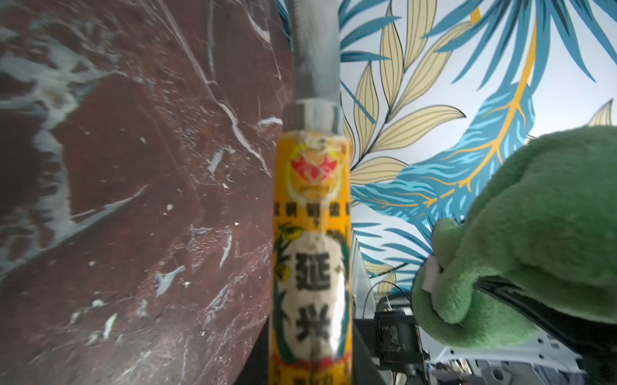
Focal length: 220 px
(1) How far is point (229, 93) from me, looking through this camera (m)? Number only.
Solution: 0.267
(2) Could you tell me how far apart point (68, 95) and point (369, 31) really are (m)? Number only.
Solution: 0.542
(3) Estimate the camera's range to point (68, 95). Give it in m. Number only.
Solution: 0.130
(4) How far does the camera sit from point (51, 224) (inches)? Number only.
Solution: 4.5
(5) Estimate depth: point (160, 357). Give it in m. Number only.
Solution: 0.148
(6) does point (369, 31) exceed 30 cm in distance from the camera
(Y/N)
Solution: Y
